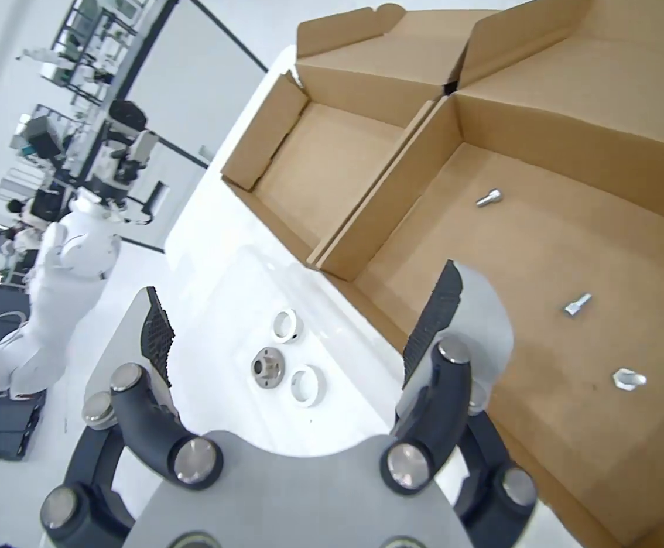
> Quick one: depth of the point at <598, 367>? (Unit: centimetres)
20.7 centimetres or so.
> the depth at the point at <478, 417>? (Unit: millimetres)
The camera is 87 millimetres from the point at <478, 417>.
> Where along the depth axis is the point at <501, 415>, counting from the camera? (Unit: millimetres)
I'd say 232 millimetres.
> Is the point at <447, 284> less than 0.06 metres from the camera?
no
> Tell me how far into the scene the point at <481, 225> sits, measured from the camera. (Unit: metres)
Roughly 0.284 metres from the viewpoint.
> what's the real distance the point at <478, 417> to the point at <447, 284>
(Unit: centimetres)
Just about 4.2 centimetres.
